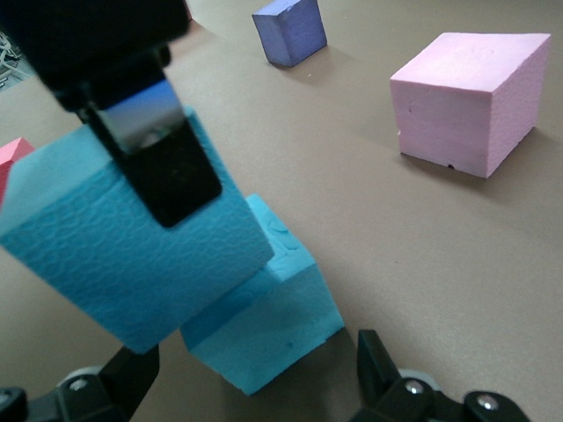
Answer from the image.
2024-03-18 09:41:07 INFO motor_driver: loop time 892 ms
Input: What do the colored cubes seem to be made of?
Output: They seem to be made of foam.
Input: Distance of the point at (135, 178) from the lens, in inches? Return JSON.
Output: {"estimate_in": 3.3}
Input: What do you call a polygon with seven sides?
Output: A heptagon
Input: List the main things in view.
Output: Colored blocks, black gripper parts, tan surface
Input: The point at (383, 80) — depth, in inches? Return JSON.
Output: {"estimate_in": 13.2}
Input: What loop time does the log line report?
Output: The log line reports a loop time of 892 ms.
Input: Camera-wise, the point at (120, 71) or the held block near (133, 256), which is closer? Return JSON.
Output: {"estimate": "point at (120, 71)"}
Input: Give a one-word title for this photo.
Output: Blocks
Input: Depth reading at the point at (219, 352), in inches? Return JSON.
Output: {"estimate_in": 5.5}
